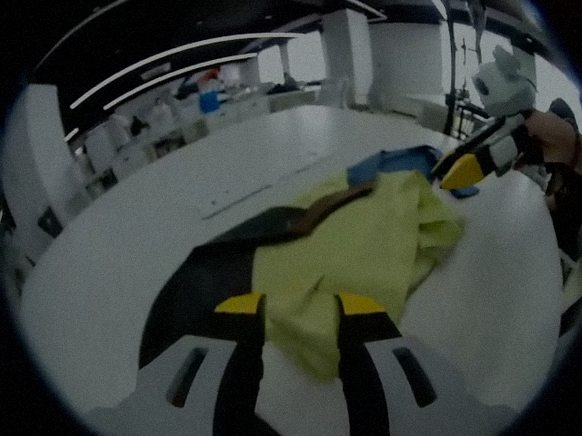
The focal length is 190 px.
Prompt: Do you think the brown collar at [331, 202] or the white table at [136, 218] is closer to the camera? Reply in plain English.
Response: Going with the brown collar.

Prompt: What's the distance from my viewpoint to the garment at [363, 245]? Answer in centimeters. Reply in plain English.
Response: About 19.8 centimeters.

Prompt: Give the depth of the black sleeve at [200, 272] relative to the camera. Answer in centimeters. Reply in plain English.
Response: Around 18.6 centimeters.

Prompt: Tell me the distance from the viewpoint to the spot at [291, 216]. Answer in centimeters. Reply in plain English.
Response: Estimated at 22.9 centimeters.

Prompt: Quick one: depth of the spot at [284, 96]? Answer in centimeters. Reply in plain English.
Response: I'd say 217.1 centimeters.

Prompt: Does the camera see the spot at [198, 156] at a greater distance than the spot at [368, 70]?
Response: No.

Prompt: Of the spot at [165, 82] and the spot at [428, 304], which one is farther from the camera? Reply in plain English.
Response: The farther one is the spot at [165, 82].

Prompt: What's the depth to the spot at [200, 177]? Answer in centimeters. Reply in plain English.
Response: Maybe 40.4 centimeters.

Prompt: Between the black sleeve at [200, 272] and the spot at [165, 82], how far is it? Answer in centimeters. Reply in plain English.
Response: About 661.8 centimeters.

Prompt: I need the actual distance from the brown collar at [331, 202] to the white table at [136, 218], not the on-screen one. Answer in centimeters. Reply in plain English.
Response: I'd say 40.7 centimeters.

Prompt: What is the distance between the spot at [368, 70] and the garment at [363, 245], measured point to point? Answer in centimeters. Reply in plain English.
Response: My estimate is 471.9 centimeters.

